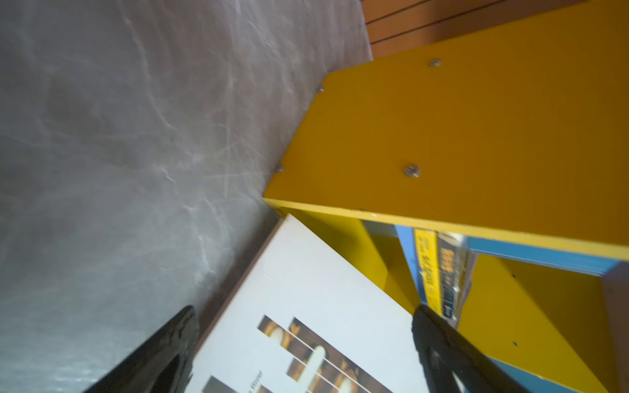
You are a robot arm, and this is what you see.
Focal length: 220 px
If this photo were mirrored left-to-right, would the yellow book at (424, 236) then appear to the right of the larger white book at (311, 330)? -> no
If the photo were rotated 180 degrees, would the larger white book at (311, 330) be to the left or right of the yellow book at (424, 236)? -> right
